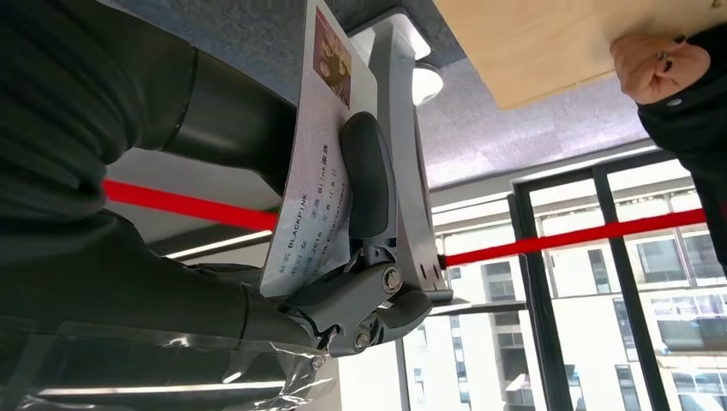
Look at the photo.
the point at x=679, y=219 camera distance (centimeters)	113
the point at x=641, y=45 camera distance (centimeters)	40
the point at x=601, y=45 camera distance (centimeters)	43
